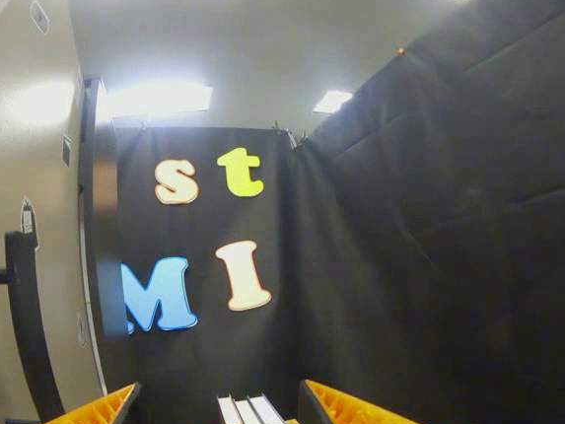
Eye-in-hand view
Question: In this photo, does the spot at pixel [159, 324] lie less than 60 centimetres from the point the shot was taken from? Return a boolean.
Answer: False

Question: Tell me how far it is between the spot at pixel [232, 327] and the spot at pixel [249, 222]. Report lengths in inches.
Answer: 17.9 inches.

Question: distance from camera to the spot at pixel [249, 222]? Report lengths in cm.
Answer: 120.3 centimetres.

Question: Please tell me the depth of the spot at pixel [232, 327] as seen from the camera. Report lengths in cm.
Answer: 98.9 centimetres.

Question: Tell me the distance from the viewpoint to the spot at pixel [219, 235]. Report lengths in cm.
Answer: 113.5 centimetres.

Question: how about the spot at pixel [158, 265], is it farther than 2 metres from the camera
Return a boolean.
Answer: False

